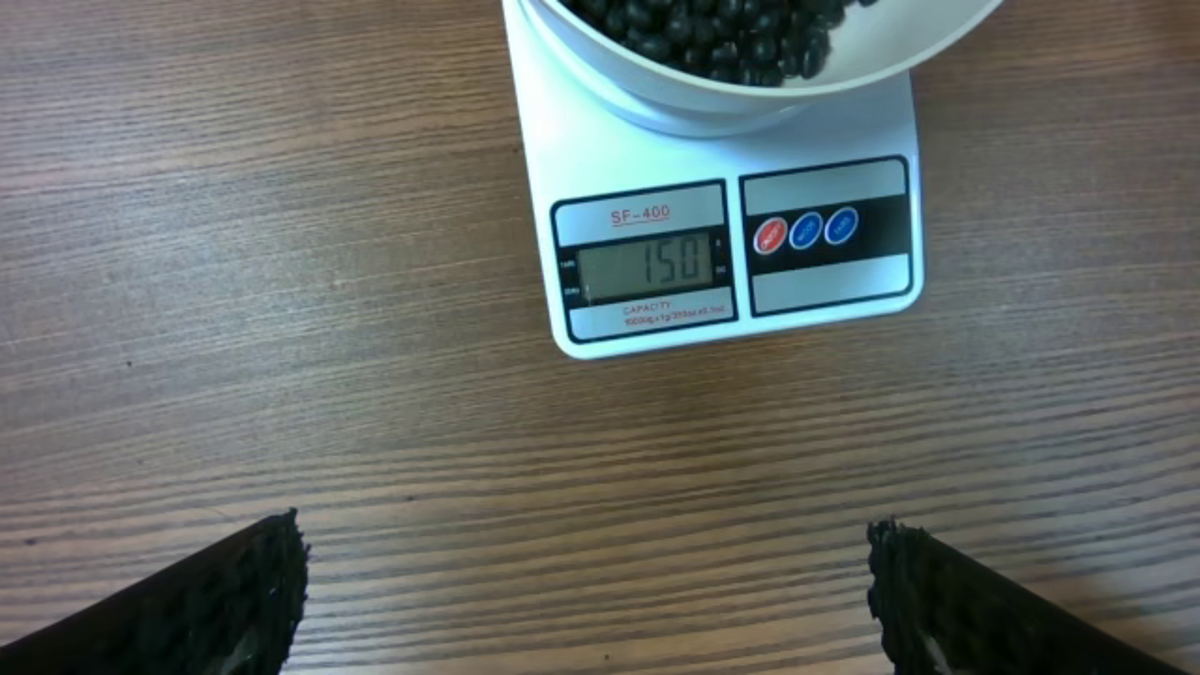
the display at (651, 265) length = 5.1 cm
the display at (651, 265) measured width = 2.1 cm
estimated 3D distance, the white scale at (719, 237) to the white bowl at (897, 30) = 8.8 cm
